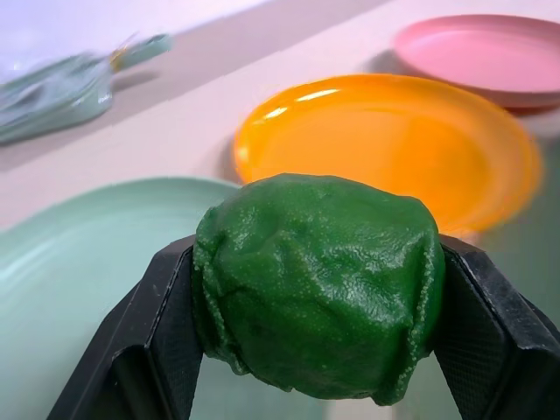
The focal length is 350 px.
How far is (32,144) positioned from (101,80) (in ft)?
0.345

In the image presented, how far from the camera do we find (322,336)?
2.60 inches

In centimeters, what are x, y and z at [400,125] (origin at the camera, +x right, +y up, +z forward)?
(9.8, 7.0, 28.0)

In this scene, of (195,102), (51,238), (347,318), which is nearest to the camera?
(347,318)

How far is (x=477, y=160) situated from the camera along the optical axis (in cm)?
23.4

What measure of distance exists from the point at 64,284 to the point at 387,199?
0.598 feet

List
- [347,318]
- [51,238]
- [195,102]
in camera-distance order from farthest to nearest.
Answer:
[195,102] > [51,238] > [347,318]

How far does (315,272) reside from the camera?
6.7 cm

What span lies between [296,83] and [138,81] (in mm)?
200

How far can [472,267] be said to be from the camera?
71 mm

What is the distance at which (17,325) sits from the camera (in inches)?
6.71

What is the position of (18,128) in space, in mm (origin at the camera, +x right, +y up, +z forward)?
(-262, 84, 343)

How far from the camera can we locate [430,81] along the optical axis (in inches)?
11.64

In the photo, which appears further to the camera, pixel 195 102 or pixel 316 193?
pixel 195 102

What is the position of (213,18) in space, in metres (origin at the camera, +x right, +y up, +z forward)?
(-0.118, 0.341, 0.604)

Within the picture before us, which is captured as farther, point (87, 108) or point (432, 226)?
point (87, 108)

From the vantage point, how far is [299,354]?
2.72 inches

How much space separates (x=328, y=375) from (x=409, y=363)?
0.016 meters

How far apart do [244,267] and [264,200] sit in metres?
0.017

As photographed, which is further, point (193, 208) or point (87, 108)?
point (87, 108)

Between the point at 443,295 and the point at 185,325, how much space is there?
0.186 ft

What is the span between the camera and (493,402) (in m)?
0.064

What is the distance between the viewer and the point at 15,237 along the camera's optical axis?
0.650ft
